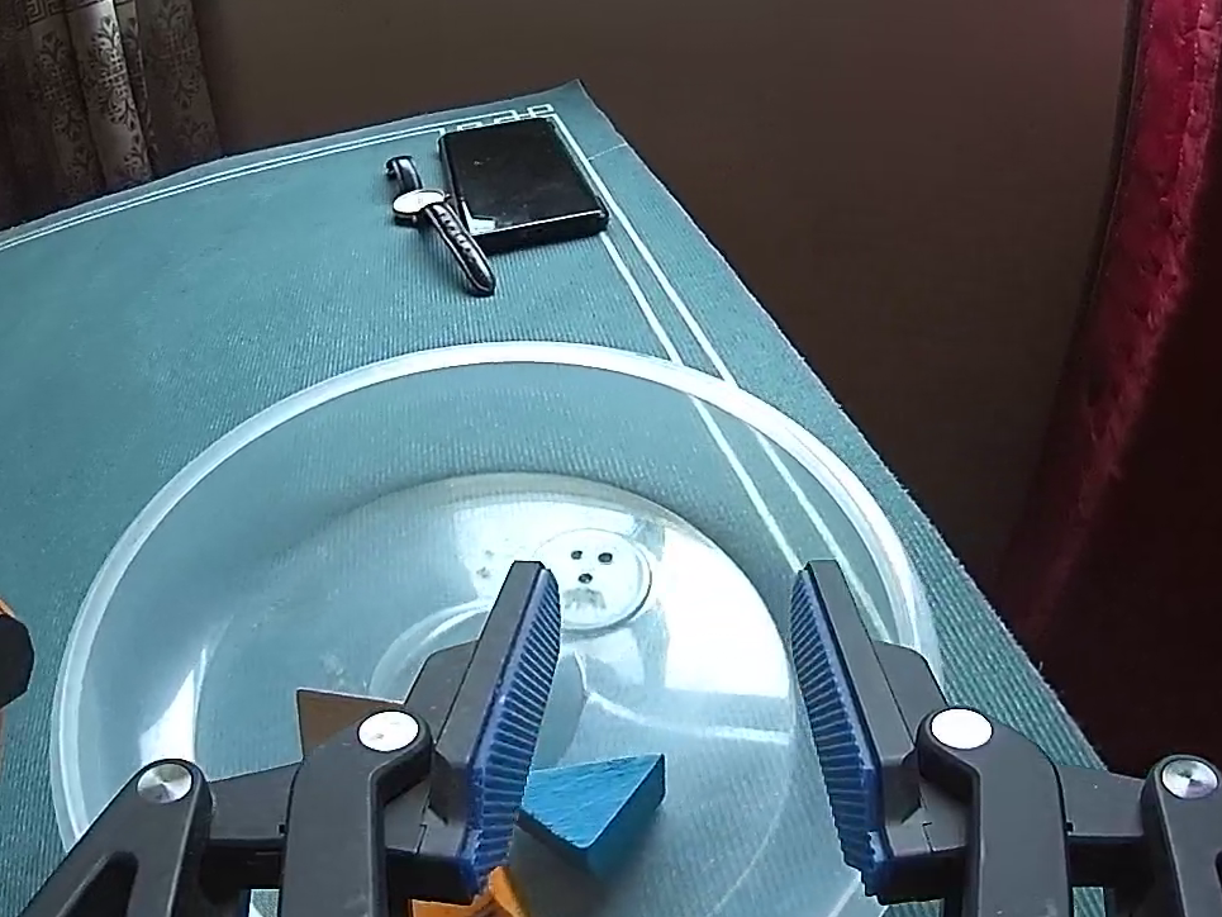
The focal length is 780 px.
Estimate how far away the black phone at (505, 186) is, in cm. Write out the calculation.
True size: about 7.5 cm
Edges: (453, 196), (584, 171)
Size in pixels = sqrt((584 - 453)^2 + (196 - 171)^2) = 133 px
Distance from the camera = focal length * true size / size in pixels = 780 * 7.5 / 133 = 44.0 cm
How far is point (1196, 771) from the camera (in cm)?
6.4
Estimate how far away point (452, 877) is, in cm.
6.4
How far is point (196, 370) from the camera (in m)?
0.30
